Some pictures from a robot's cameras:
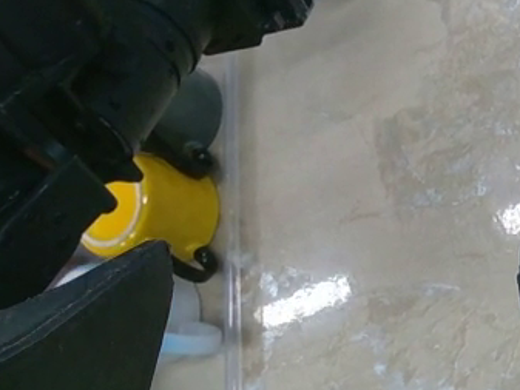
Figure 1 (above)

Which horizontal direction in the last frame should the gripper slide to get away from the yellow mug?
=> Right
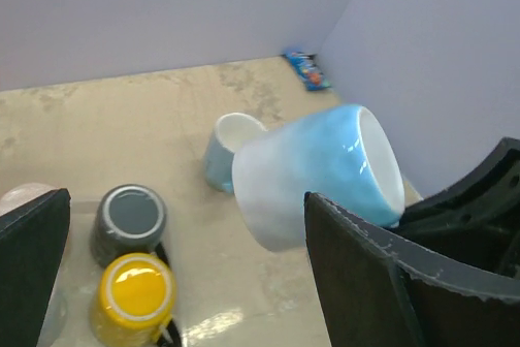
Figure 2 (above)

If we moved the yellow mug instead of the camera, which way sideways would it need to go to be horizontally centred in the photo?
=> Right
